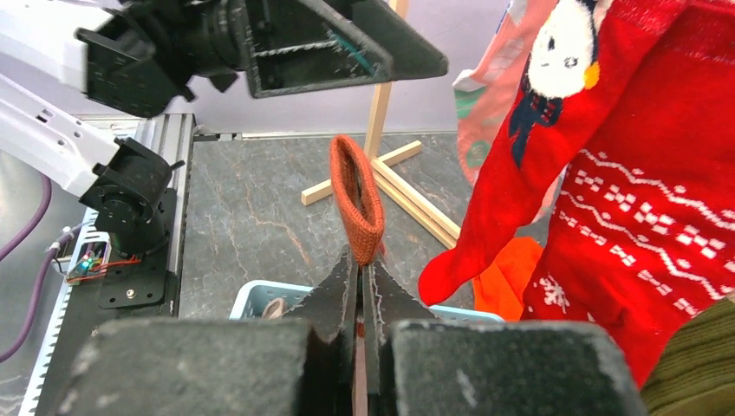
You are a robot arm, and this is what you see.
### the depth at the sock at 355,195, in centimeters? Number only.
13.0

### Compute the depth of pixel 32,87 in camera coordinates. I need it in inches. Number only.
24.1

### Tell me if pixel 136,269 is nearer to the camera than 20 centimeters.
no

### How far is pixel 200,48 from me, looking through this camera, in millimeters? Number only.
286

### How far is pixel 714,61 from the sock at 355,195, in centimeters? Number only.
13.6

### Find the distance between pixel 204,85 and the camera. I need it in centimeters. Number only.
68.9

